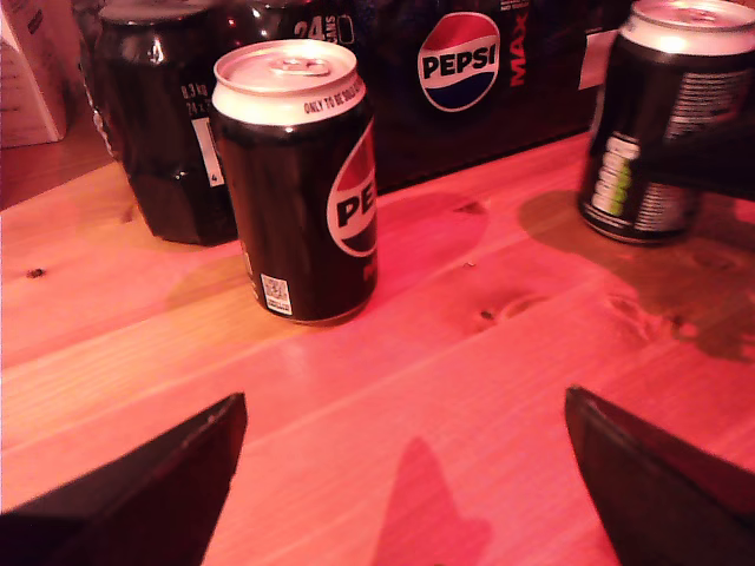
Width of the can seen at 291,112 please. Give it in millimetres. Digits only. 59
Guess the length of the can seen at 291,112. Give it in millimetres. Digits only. 123
